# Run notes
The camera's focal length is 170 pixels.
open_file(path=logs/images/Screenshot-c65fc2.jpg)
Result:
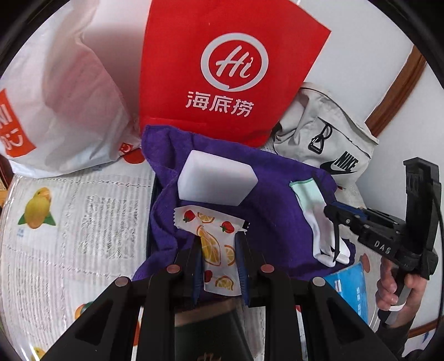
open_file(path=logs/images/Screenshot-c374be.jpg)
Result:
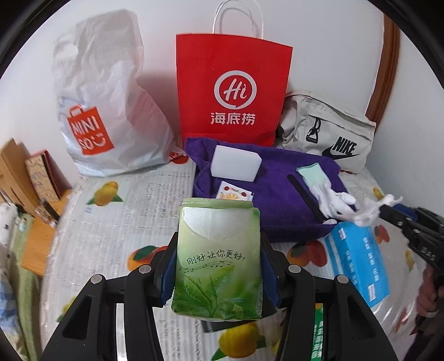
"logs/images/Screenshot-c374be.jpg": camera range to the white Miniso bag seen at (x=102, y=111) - 19.8 cm.
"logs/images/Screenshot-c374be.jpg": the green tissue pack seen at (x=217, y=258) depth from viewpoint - 9.3 cm.
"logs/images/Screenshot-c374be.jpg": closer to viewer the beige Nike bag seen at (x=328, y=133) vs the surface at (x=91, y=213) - The surface at (x=91, y=213).
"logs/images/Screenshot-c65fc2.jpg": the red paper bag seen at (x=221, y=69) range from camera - 17.0 cm.
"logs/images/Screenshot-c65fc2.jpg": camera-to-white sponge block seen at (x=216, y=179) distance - 18.1 cm.
